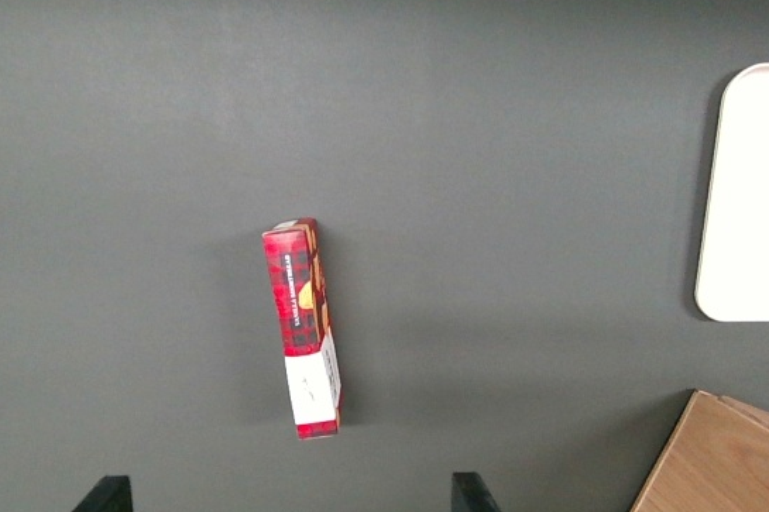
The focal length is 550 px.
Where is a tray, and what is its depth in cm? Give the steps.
Pixel: (740, 196)
Edge pixels: (734, 76), (734, 322)
Size in the image = 322 - 76 = 246 px
Actual size ≈ 25.9 cm
Depth = focal length · actual size / size in the image = 550 · 25.9 / 246 = 57.9 cm
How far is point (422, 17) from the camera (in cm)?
55.5
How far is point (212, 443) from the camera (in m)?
0.675
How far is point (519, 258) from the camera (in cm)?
60.5
